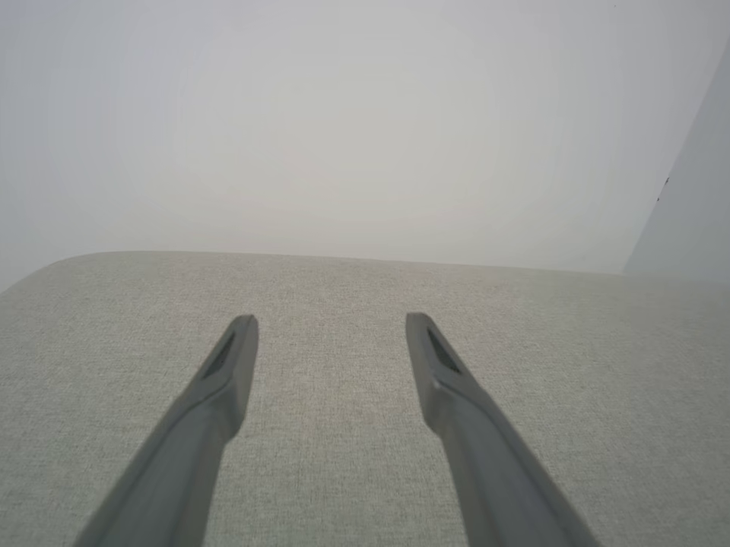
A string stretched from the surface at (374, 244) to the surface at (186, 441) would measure 64.2 centimeters.
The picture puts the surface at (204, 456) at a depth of 6.4 centimeters.
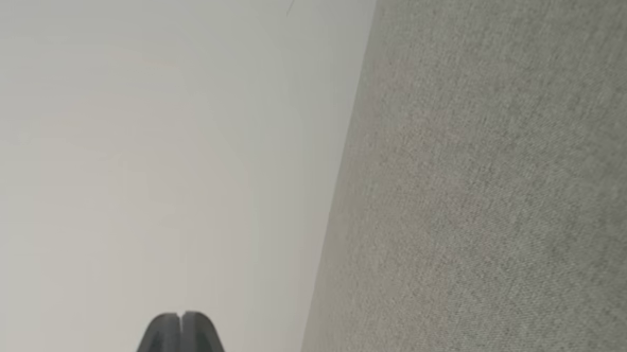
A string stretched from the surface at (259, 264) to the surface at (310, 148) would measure 15.1 centimeters.
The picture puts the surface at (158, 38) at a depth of 51.7 centimeters.
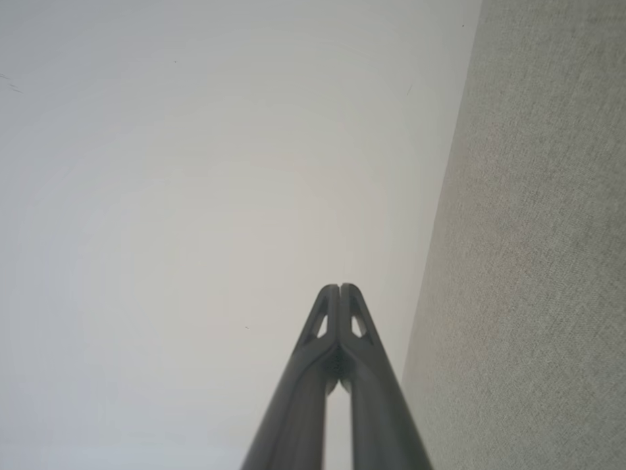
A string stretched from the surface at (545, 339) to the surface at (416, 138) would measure 41.6 centimeters.
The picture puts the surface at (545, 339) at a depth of 17.6 centimeters.
